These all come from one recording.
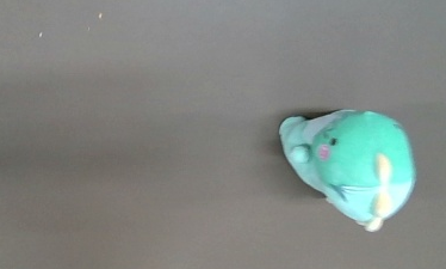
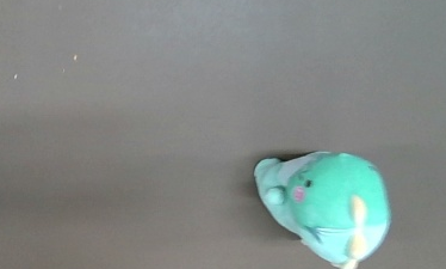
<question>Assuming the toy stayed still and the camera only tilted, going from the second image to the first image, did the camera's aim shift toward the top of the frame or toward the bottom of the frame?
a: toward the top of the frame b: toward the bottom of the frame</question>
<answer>b</answer>
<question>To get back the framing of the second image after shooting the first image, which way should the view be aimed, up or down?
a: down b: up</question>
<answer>b</answer>
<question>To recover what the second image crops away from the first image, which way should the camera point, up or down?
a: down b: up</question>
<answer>a</answer>
